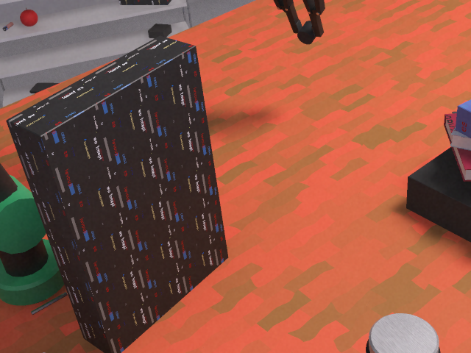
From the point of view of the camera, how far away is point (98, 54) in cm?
259.6

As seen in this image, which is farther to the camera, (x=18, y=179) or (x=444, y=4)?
(x=444, y=4)

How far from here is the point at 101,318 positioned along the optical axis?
75.7 centimetres

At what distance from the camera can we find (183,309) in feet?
2.793

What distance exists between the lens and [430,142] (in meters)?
1.085

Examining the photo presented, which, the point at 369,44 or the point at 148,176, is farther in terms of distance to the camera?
the point at 369,44

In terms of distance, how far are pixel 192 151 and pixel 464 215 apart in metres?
0.364

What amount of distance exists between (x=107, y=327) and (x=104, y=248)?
104mm

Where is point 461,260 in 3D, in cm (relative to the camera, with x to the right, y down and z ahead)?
(28.7, 10.7, 86.7)

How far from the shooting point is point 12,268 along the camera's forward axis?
87.2 cm

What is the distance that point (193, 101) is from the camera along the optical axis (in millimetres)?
761

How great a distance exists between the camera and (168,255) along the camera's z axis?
814 millimetres

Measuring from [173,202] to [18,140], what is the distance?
20.4cm

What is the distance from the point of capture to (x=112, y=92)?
0.668 meters

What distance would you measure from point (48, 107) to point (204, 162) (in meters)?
0.215

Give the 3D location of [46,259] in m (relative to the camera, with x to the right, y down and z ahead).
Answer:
(-0.248, 0.110, 0.898)

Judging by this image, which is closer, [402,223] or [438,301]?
[438,301]
